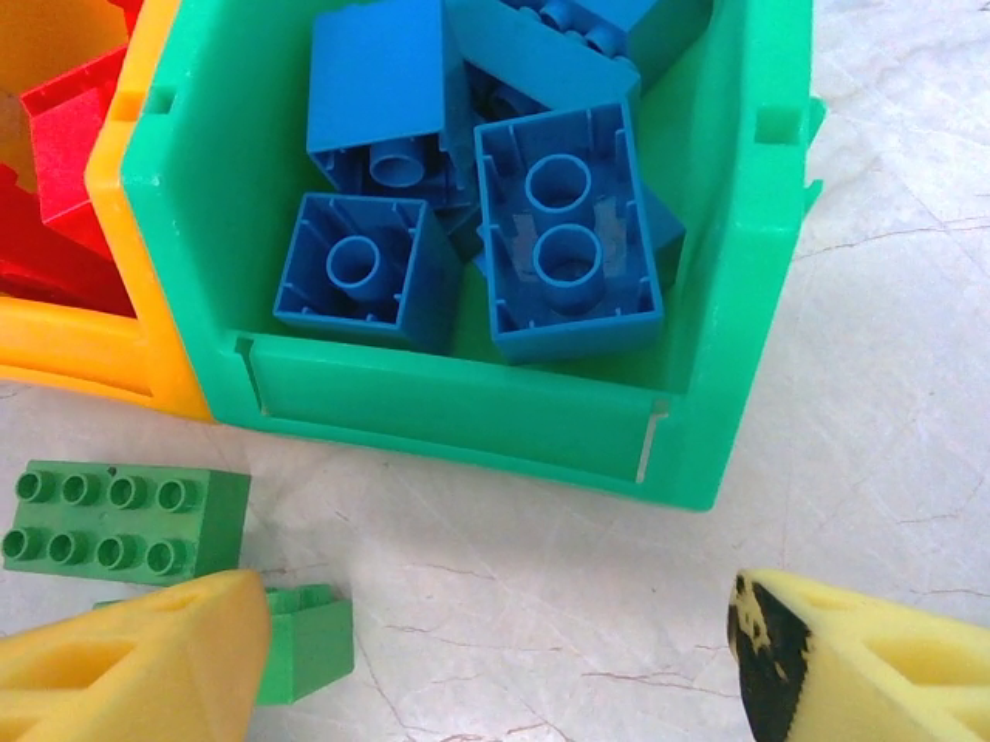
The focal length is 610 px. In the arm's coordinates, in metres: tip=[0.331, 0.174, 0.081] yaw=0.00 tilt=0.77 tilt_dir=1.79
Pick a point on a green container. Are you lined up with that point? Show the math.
Green container: pixel (218, 170)
Where the gripper would land, going straight down: (551, 583)
Offset right in the picture ≈ -0.058 m
Offset up in the picture ≈ 0.084 m
Picture right, in the arm's axes = (cos(yaw), sin(yaw)) = (cos(0.00), sin(0.00)) = (1.000, 0.000)
Picture up, in the arm's axes = (-sin(yaw), cos(yaw)) = (0.000, 1.000)
Move = offset right · picture right + offset up · picture up = -0.058 · (1.000, 0.000) + 0.084 · (0.000, 1.000) = (-0.058, 0.084) m
Target = tip + move = (0.331, 0.174) + (-0.058, 0.084) = (0.273, 0.258) m
Distance to move = √((-0.058)² + 0.084²) = 0.102 m
Lined up (within 0.02 m)? 0.102 ≥ 0.02, so no
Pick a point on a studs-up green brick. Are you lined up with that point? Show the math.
Studs-up green brick: pixel (104, 521)
Where the gripper would land, going straight down: (551, 583)
Offset right in the picture ≈ -0.122 m
Offset up in the picture ≈ 0.016 m
Picture right, in the arm's axes = (cos(yaw), sin(yaw)) = (cos(0.00), sin(0.00)) = (1.000, 0.000)
Picture up, in the arm's axes = (-sin(yaw), cos(yaw)) = (0.000, 1.000)
Move = offset right · picture right + offset up · picture up = -0.122 · (1.000, 0.000) + 0.016 · (0.000, 1.000) = (-0.122, 0.016) m
Target = tip + move = (0.331, 0.174) + (-0.122, 0.016) = (0.209, 0.190) m
Distance to move = √((-0.122)² + 0.016²) = 0.123 m
Lined up (within 0.02 m)? 0.123 ≥ 0.02, so no
